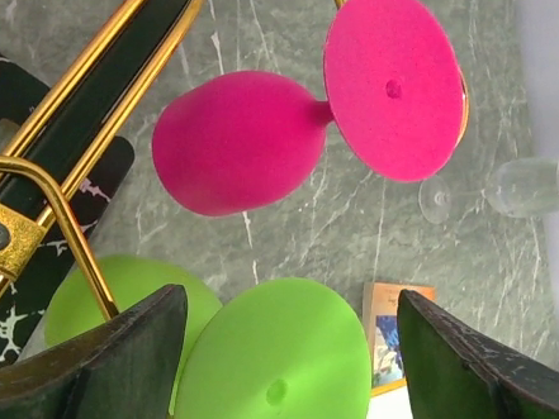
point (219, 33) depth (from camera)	50.0 centimetres
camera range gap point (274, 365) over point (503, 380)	7.4 centimetres
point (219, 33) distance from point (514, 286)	59.4 centimetres
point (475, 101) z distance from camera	75.4 centimetres
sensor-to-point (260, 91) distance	24.8 centimetres
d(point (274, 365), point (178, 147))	15.8 centimetres
